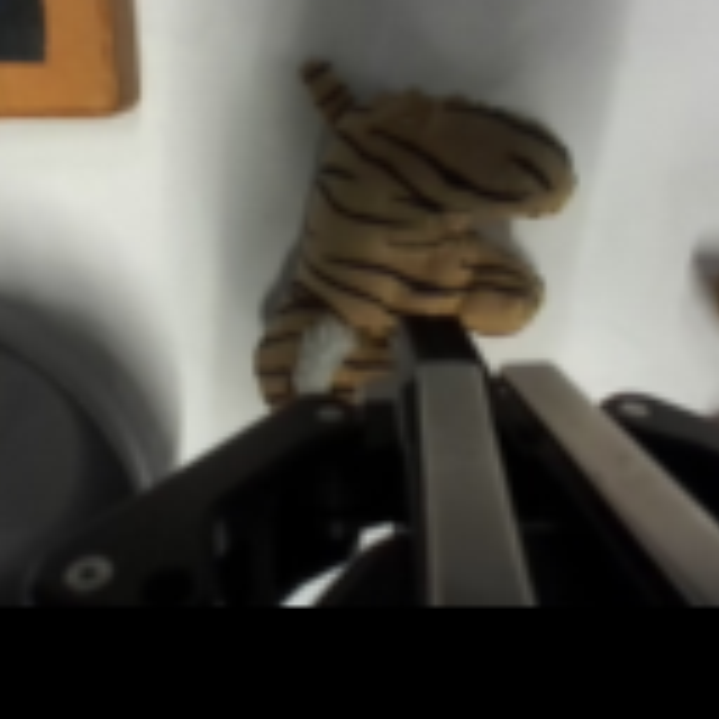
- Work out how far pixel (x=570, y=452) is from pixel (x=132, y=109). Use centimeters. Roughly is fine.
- It's about 21 centimeters.
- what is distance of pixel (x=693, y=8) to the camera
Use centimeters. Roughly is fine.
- It's about 24 centimeters away.
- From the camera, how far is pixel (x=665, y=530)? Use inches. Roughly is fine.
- About 3 inches from the camera.
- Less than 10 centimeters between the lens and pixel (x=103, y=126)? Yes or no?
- No
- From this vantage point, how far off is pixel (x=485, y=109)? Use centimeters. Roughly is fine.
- It's about 19 centimeters away.
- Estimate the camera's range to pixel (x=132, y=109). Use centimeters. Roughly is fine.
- Pixel (x=132, y=109) sits about 24 centimeters away.
